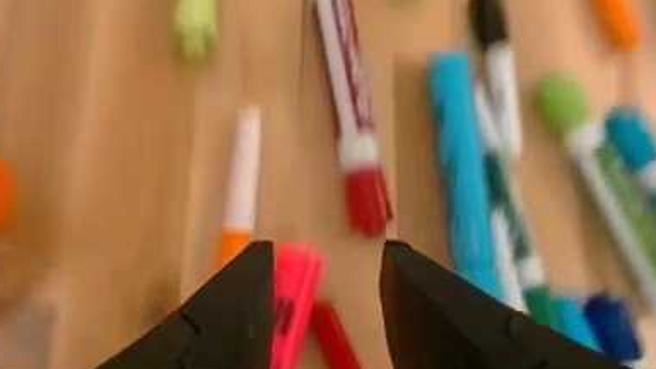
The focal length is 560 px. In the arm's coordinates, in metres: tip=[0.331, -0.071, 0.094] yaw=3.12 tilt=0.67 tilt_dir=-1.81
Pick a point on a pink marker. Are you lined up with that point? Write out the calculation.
Pink marker: pixel (291, 318)
Going straight down, the gripper lands at: (259, 307)
Gap right in the image ≈ 0.009 m
Gap up in the image ≈ -0.005 m
Image right, in the arm's axes = (cos(yaw), sin(yaw)) = (cos(3.12), sin(3.12)) = (-1.000, 0.022)
Image up, in the arm's axes = (-sin(yaw), cos(yaw)) = (-0.022, -1.000)
Move = gap right × image right + gap up × image up = 0.009 × (-1.000, 0.022) + (-0.005) × (-0.022, -1.000) = (-0.009, 0.005) m
Target = tip + move = (0.331, -0.071) + (-0.009, 0.005) = (0.322, -0.066) m
Distance to move = √((-0.009)² + 0.005²) = 0.010 m
Lined up (within 0.02 m)? 0.010 < 0.02, so yes
